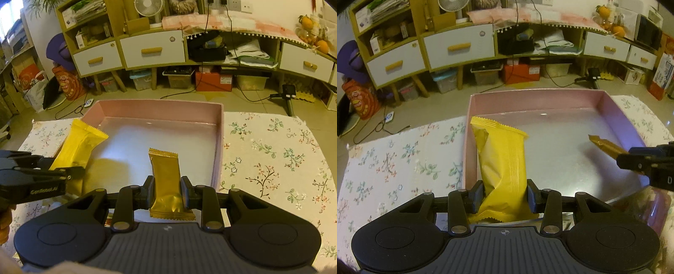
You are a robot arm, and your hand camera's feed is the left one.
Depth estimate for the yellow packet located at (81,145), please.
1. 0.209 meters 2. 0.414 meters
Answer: 1.
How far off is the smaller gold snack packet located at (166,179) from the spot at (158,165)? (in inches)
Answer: 0.5 inches
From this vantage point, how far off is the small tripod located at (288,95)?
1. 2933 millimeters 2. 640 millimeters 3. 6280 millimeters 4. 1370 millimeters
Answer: 2.
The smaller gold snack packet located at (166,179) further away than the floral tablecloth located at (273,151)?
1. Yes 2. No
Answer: 2.
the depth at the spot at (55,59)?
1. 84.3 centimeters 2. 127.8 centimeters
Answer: 1.
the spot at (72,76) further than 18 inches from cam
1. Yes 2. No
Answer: 1.
